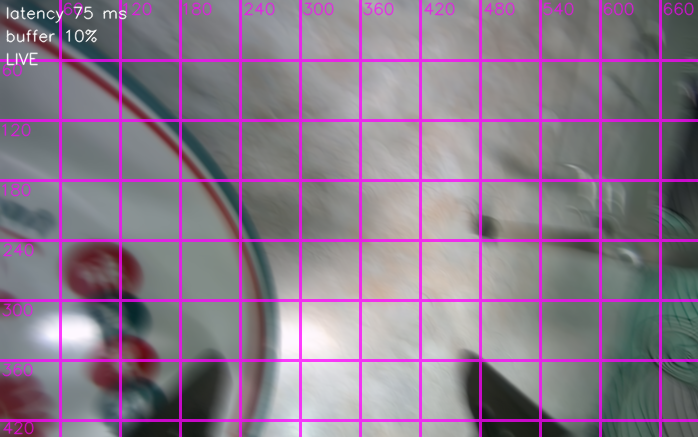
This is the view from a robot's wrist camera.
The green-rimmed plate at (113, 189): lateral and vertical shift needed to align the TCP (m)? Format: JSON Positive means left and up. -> {"left_m": 0.074, "up_m": 0.061}
